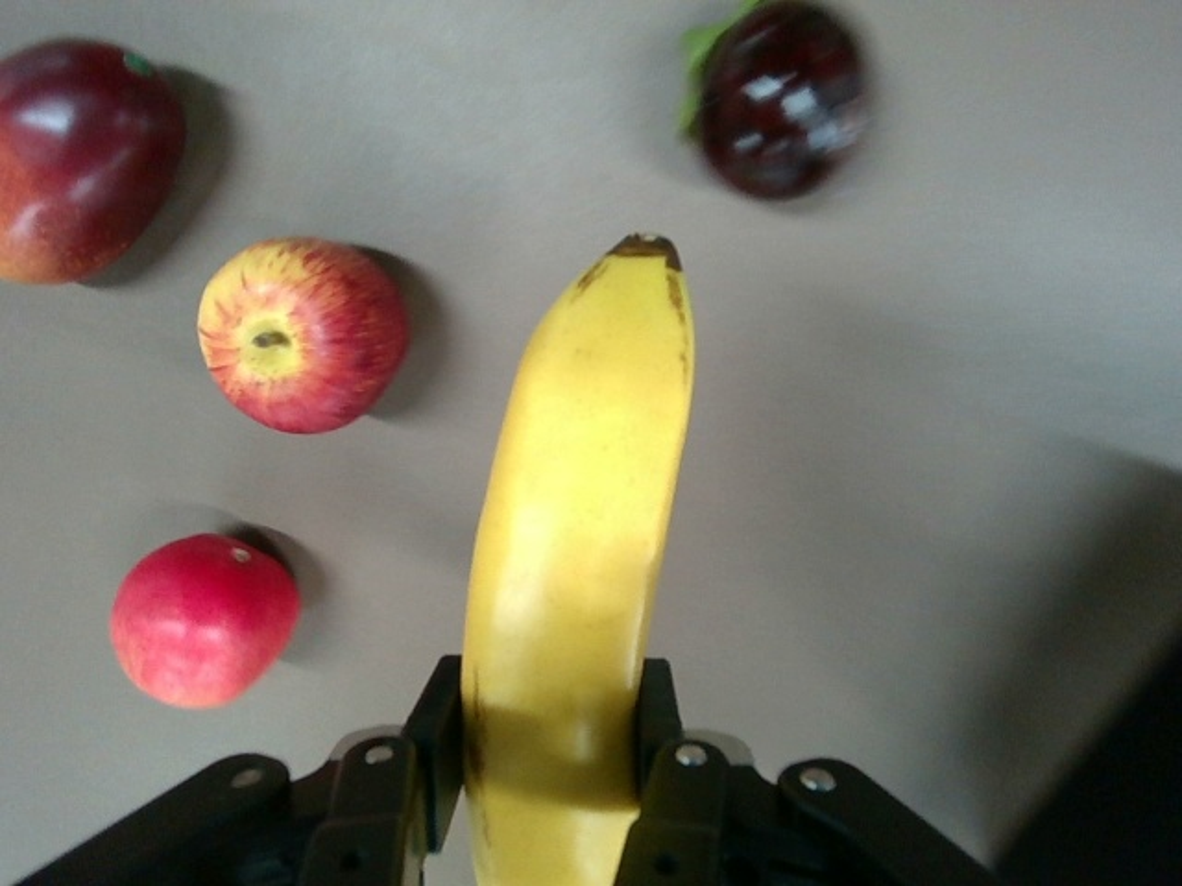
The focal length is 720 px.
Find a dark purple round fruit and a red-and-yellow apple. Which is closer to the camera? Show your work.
Dark purple round fruit: at (782, 102), depth ≈ 21.9 cm
Red-and-yellow apple: at (207, 610), depth ≈ 31.1 cm
Comparison: 21.9 < 31.1
Closer: dark purple round fruit
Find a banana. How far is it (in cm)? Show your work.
Position in the image: (573, 526)
Endpoints: (475, 548), (658, 572)
Apparent span = √((658 - 475)² + (572 - 548)²) = 185 px
Real span ≈ 3.3 cm
Depth = focal length · real span / apparent span = 720 · 3.3 / 185 = 12.8 cm
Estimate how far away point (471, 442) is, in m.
0.328
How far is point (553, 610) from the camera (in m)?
0.125
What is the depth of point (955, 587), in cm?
31.3
